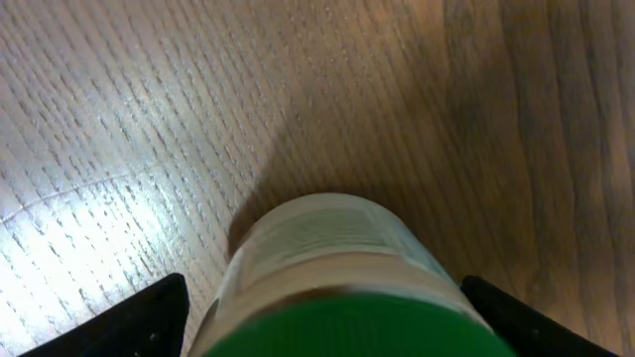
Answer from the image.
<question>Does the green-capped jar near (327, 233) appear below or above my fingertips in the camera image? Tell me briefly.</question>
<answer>The green-capped jar near (327, 233) appears above the fingertips in the camera image.</answer>
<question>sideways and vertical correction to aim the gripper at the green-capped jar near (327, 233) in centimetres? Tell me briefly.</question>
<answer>Roughly 0.3 cm to the right and 2.4 cm up.</answer>
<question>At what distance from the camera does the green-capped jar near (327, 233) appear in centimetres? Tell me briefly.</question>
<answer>It's 8.2 cm away.</answer>
